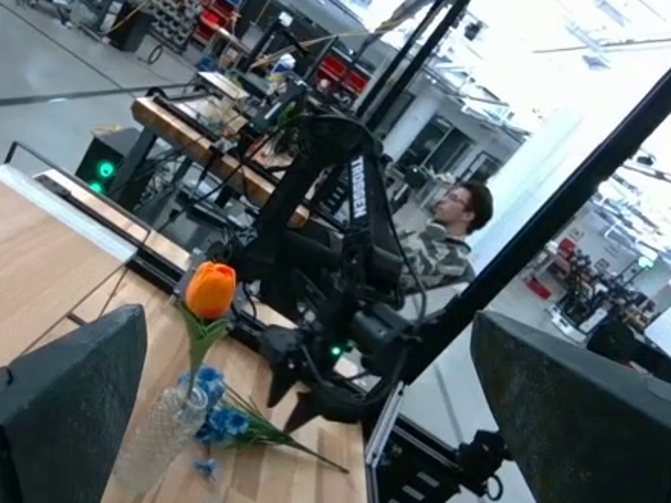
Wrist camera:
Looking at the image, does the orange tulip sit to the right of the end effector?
No
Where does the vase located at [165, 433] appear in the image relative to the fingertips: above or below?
Below
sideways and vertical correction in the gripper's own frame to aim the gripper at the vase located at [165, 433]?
Left 12.0 cm, then down 29.6 cm
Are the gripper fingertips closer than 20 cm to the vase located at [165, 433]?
No
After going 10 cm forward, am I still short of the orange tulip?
Yes
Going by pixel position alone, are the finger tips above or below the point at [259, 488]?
Above
